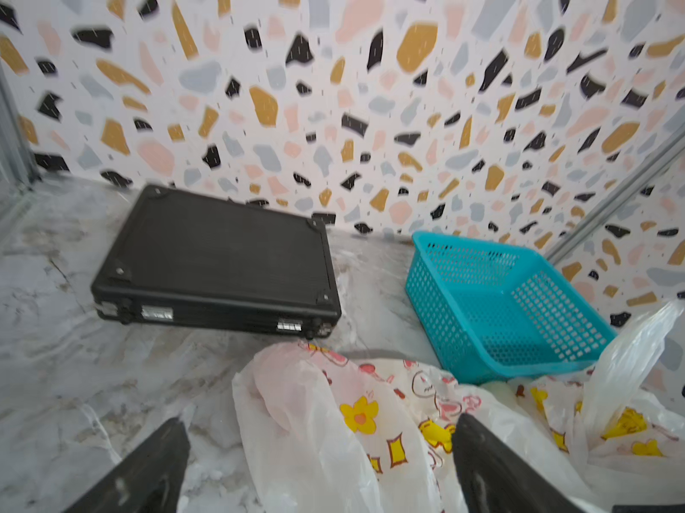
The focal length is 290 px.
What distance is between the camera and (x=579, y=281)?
786mm

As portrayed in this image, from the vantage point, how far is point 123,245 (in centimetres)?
32.3

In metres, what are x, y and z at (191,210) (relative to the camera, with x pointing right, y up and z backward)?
(-0.220, 0.062, -0.402)

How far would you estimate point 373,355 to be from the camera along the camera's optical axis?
16.98 inches

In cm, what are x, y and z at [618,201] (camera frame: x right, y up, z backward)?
(63.8, 11.8, -72.7)

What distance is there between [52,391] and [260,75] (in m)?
0.44

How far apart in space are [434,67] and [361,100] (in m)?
0.12

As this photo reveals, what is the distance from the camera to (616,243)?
732 millimetres

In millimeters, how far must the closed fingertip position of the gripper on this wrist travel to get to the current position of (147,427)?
276

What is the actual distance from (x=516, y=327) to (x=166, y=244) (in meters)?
0.64

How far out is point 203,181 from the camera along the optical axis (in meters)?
0.51

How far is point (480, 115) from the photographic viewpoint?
545 mm

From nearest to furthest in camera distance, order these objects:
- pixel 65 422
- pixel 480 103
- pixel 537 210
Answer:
pixel 65 422
pixel 480 103
pixel 537 210

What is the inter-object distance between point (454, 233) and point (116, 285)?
0.68 metres

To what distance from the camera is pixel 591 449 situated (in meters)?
0.30

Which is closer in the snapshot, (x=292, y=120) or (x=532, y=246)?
(x=292, y=120)

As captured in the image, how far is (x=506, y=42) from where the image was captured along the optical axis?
476 mm

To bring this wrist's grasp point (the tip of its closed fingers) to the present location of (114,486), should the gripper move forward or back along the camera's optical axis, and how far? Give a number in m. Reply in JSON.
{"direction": "back", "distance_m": 0.032}

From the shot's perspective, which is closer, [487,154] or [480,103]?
[480,103]

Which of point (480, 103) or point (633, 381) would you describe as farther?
point (480, 103)

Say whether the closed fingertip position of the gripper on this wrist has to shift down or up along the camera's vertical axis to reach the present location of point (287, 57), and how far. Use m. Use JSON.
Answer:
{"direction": "up", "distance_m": 0.322}

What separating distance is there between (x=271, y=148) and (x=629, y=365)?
52.6cm

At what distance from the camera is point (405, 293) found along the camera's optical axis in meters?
0.56

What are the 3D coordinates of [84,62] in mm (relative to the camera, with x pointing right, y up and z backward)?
(-344, 243, -366)

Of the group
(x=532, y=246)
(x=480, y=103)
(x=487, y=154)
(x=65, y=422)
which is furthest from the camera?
(x=532, y=246)

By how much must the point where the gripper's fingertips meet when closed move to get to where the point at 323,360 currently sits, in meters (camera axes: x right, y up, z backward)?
(-0.014, -0.050, -0.208)

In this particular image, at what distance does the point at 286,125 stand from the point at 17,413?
463 mm
